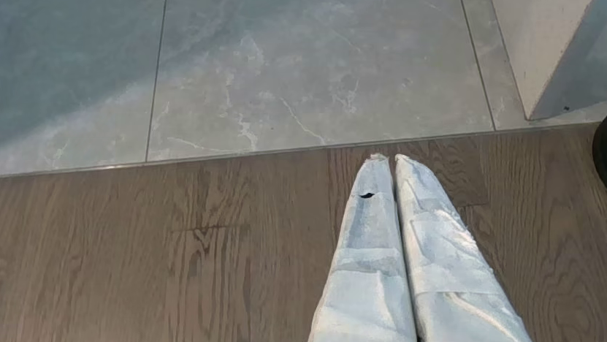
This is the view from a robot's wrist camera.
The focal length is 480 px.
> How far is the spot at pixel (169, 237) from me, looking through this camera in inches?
30.5 in.
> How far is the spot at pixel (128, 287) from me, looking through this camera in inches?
29.3 in.
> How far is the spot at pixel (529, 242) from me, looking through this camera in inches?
27.7 in.
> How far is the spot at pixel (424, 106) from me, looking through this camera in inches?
33.2 in.
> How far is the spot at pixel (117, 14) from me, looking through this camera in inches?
40.4 in.
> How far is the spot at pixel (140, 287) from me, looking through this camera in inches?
29.2 in.
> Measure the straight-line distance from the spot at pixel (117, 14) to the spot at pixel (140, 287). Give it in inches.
23.0 in.
